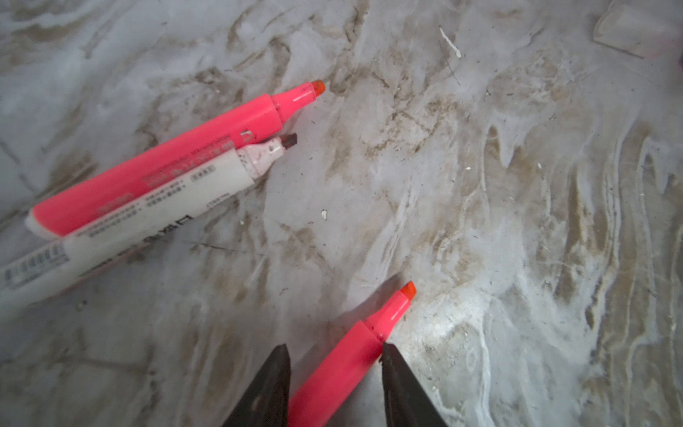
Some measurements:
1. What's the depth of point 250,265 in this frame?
10.4 cm
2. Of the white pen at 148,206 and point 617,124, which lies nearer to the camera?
the white pen at 148,206
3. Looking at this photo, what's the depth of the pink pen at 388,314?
10.0 cm
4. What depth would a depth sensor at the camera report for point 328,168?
11.3 cm
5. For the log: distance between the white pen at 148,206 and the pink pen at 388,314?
10.0 cm
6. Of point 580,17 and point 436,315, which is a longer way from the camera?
point 580,17
